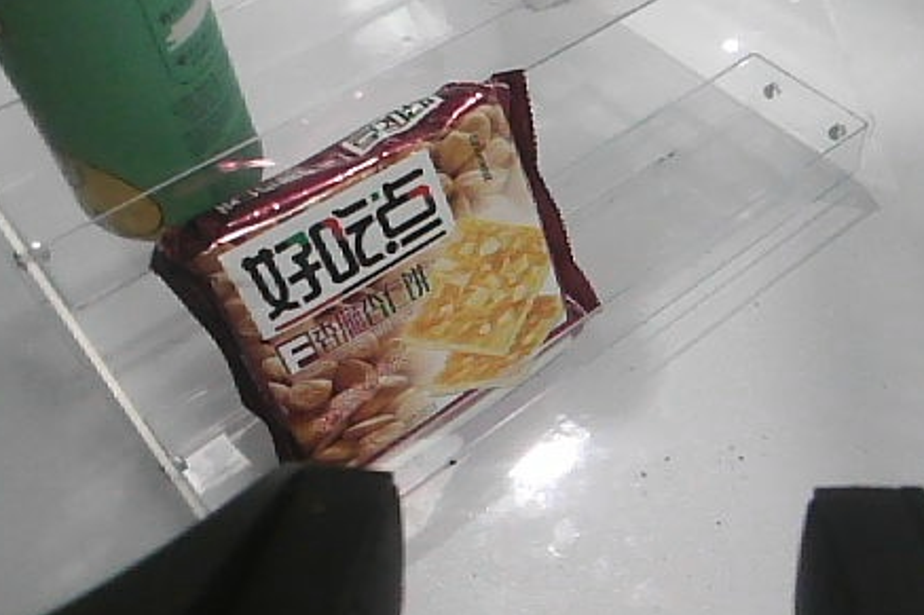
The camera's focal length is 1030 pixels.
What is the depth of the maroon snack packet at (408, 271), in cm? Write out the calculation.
Physical size ≈ 13.7 cm
Opposite edges: (232, 367), (548, 196)
Size in the image = sqrt((548 - 232)^2 + (367 - 196)^2) = 359 px
Distance = focal length * physical size / size in the image = 1030 * 13.7 / 359 = 39.3 cm
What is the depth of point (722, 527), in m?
0.41
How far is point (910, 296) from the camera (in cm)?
48.1
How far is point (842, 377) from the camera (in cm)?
45.3
